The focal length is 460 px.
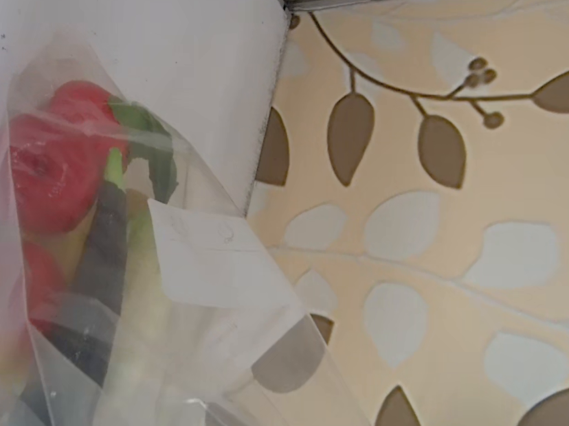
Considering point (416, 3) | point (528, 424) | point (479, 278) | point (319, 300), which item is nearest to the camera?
point (528, 424)

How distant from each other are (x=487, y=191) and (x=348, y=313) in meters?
0.182

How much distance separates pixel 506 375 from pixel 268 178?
0.323 m

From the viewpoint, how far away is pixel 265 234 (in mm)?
612

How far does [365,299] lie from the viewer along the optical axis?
0.556 meters

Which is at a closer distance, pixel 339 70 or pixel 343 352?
pixel 343 352

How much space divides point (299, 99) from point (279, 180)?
103 millimetres

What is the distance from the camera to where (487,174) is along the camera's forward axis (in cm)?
55.2

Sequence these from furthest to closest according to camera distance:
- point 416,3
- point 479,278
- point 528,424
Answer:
point 416,3 > point 479,278 > point 528,424

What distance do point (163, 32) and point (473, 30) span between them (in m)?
0.362

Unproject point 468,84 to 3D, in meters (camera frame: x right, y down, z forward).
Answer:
(0.186, -0.127, 0.581)

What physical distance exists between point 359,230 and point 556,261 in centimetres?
17.8

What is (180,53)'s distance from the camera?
1.384 ft

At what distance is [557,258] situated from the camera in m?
0.513

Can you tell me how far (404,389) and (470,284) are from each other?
120 millimetres

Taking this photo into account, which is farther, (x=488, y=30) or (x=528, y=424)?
(x=488, y=30)

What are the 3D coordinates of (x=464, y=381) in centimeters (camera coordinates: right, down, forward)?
(16.7, 15.9, 50.8)

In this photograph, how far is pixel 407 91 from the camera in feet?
1.973

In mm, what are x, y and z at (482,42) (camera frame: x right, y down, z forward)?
(201, -170, 589)

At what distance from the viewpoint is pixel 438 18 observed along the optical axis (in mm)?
613

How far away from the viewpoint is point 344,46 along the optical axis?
25.30 inches

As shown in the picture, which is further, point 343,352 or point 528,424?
point 343,352

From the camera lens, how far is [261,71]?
573mm
